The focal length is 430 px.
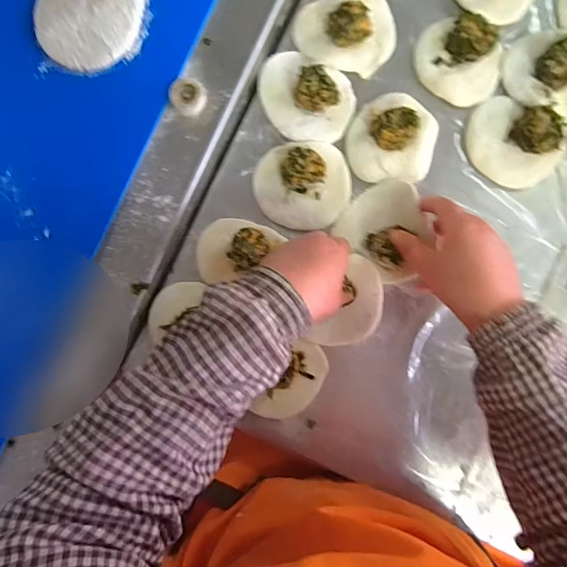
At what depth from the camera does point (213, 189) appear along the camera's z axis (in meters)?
0.445

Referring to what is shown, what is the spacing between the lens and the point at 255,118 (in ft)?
1.473

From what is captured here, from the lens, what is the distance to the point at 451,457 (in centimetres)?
44.0

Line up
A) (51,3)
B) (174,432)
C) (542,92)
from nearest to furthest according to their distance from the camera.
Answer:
(174,432) → (51,3) → (542,92)

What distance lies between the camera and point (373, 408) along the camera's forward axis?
43.2 cm

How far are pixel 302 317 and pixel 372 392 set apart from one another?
17.2cm

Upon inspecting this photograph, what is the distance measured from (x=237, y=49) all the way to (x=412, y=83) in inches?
7.14

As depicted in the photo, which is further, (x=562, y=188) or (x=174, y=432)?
(x=562, y=188)

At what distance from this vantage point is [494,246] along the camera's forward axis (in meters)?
0.360

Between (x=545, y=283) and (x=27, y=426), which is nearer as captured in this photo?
(x=27, y=426)

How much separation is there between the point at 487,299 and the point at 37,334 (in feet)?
1.311

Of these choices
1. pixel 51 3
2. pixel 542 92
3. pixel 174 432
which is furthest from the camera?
pixel 542 92

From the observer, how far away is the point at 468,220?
37.1 centimetres

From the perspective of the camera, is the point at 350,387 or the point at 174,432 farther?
the point at 350,387

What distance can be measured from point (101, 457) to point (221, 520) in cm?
21.5

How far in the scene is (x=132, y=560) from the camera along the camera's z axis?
0.819 ft

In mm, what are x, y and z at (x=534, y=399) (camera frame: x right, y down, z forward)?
(180, 83, 312)

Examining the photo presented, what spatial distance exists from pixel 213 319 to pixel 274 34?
0.314 meters

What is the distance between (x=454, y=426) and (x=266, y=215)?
287 mm

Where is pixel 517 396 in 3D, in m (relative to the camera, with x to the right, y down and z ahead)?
(0.171, 0.083, 0.317)

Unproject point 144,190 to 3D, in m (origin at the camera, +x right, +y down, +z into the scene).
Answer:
(-0.130, -0.087, 0.406)

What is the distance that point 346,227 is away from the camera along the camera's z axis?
0.441 metres

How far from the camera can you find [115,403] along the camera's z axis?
0.268 metres
